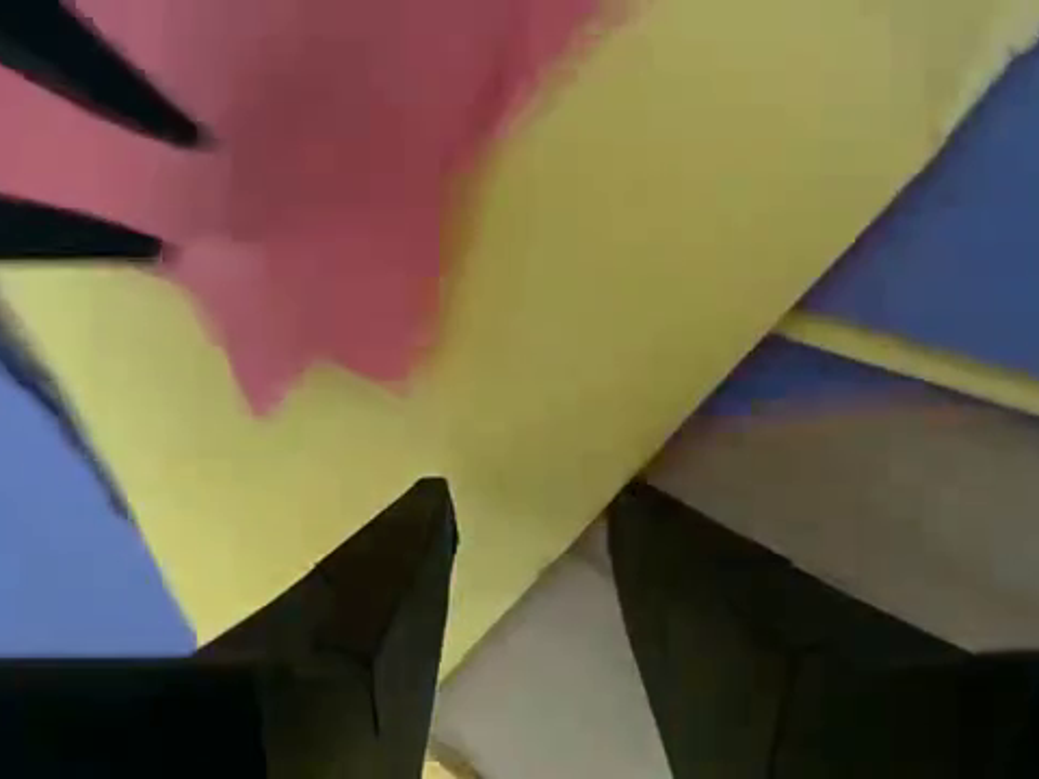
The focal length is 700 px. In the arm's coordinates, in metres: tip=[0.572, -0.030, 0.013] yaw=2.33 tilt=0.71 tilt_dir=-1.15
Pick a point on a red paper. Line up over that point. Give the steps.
Red paper: at (351, 96)
Spot straight below the gripper: (553, 504)
Offset right in the image ~ -0.039 m
Offset up in the image ~ 0.068 m
Image right, in the arm's axes = (cos(yaw), sin(yaw)) = (cos(2.33), sin(2.33)) = (-0.688, 0.725)
Image up, in the arm's axes = (-sin(yaw), cos(yaw)) = (-0.725, -0.688)
Move = offset right * image right + offset up * image up = -0.039 * (-0.688, 0.725) + 0.068 * (-0.725, -0.688) = (-0.022, -0.075) m
New position = tip + move = (0.572, -0.030) + (-0.022, -0.075) = (0.550, -0.105) m
Distance to move = sqrt((-0.022)**2 + (-0.075)**2) = 0.078 m
Lined up before the move (within 0.02 m)? 0.078 >= 0.02, so no
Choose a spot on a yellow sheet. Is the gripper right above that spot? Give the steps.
Yellow sheet: at (698, 169)
Spot straight below the gripper: (553, 504)
Offset right in the image ~ 0.022 m
Offset up in the image ~ 0.049 m
Image right, in the arm's axes = (cos(yaw), sin(yaw)) = (cos(2.33), sin(2.33)) = (-0.688, 0.725)
Image up, in the arm's axes = (-sin(yaw), cos(yaw)) = (-0.725, -0.688)
Move = offset right * image right + offset up * image up = 0.022 * (-0.688, 0.725) + 0.049 * (-0.725, -0.688) = (-0.051, -0.018) m
New position = tip + move = (0.572, -0.030) + (-0.051, -0.018) = (0.521, -0.048) m
Distance to move = sqrt((-0.051)**2 + (-0.018)**2) = 0.054 m
Lined up (within 0.02 m)? 0.054 >= 0.02, so no
